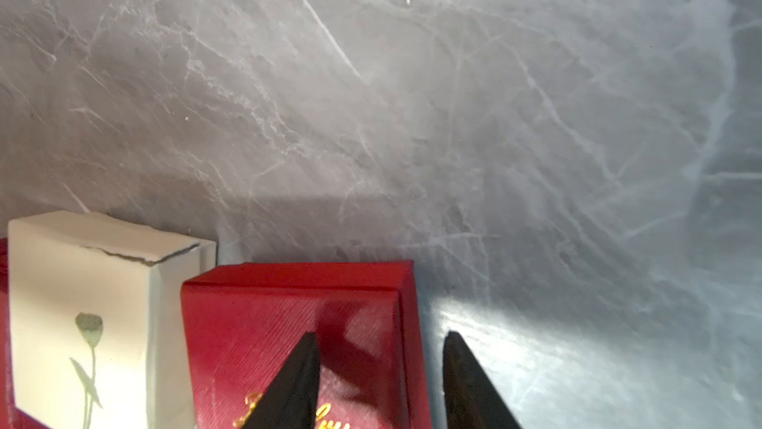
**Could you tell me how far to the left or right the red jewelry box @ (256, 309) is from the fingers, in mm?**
Around 41 mm to the left.

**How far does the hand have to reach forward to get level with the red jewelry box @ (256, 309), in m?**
It's 0.011 m.

